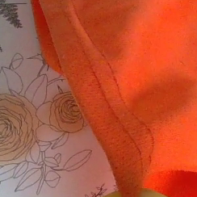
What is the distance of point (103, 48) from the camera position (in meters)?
0.175

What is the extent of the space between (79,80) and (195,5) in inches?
5.28

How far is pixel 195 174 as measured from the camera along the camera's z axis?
19.8 centimetres

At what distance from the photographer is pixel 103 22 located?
18.5 cm

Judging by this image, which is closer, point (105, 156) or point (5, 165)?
point (5, 165)

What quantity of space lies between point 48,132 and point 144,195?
11.6 cm

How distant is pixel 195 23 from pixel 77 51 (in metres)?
0.111

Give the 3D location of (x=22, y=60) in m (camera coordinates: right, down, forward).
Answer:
(-0.045, -0.023, 0.194)

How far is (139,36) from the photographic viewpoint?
0.610ft

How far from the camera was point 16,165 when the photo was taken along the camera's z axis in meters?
0.184

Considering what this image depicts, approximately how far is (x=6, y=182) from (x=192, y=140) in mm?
107

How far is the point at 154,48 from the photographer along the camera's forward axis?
193mm

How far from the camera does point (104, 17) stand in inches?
7.35

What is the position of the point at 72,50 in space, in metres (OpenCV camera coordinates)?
(-0.012, -0.024, 0.155)

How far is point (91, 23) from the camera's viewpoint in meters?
0.184

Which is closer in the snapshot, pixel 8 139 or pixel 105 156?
pixel 8 139

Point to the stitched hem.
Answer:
[124, 132]
